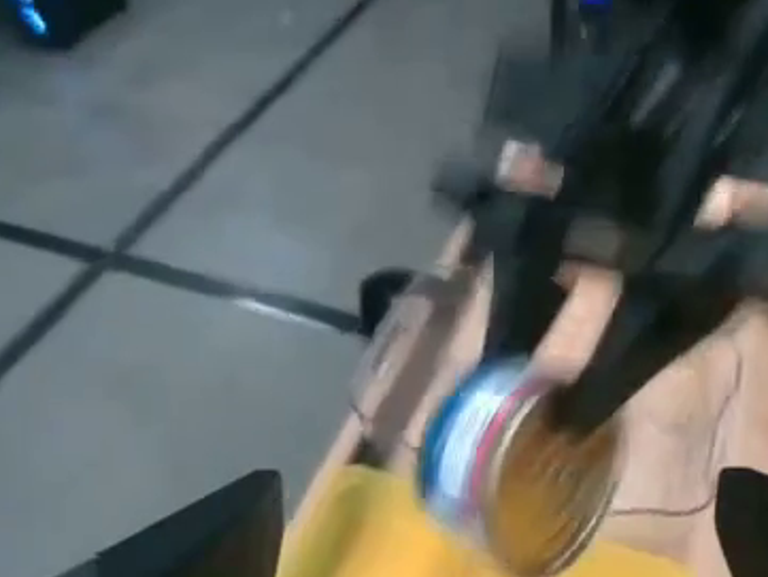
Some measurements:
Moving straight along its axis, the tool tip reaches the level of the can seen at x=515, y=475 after 137mm.
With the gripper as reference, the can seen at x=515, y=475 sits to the right.
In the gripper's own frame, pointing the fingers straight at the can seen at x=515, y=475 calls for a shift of 16mm to the right and 69mm down.
